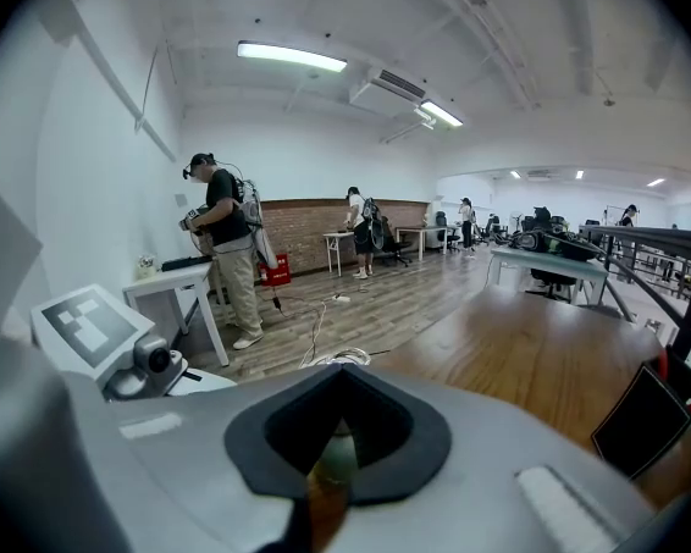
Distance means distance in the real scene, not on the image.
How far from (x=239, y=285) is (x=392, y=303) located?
172.2 centimetres

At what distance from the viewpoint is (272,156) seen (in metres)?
2.702

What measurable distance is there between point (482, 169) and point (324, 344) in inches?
203.49

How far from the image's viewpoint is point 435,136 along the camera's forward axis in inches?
157.46

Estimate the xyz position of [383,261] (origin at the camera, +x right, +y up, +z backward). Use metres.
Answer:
(0.883, 0.335, -4.176)

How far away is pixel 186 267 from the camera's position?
49.35 inches

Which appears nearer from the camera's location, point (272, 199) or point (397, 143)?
point (272, 199)

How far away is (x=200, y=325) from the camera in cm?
186.0

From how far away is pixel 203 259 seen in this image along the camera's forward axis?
58.21 inches

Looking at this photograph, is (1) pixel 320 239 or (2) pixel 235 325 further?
(1) pixel 320 239

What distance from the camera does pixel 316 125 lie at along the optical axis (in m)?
2.864

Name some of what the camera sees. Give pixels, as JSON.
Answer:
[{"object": "bottle", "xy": [340, 457]}]

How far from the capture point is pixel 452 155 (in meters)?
3.960

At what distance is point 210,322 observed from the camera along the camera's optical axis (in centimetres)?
116.6

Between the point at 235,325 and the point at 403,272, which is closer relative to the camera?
the point at 235,325

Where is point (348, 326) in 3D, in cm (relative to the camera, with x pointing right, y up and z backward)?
(3.2, -51.5, -186.4)

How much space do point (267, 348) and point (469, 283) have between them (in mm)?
2948

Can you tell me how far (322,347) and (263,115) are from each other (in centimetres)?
368.4
